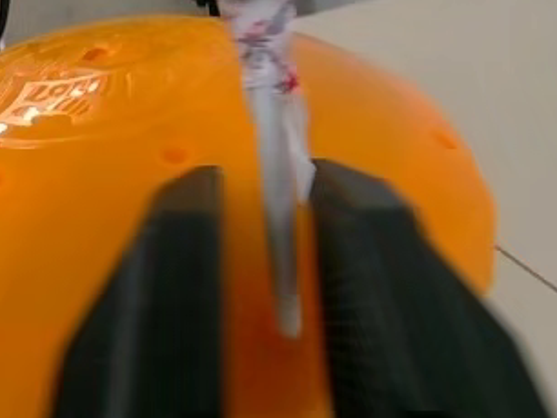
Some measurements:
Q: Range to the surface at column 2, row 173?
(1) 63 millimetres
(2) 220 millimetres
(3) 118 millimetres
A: (3)
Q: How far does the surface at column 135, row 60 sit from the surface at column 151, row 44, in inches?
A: 0.4 inches
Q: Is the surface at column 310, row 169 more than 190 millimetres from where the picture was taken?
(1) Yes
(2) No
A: (2)
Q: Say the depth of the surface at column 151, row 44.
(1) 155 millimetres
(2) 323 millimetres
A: (1)
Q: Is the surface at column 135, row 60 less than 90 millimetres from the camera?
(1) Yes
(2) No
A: (2)
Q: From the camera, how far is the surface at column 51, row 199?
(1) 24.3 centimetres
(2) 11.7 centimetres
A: (2)
